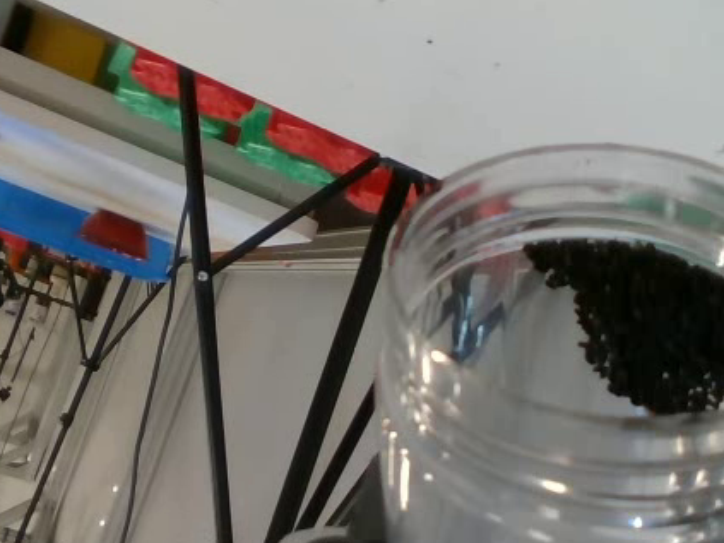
[INFO] depth to the point at (x=334, y=387): 36 inches.
[INFO] depth to the point at (x=492, y=148): 26 inches.
[INFO] depth to the point at (x=259, y=43): 25 inches.
[INFO] depth to the point at (x=353, y=435): 40 inches.
[INFO] depth to the point at (x=158, y=172): 50 inches.
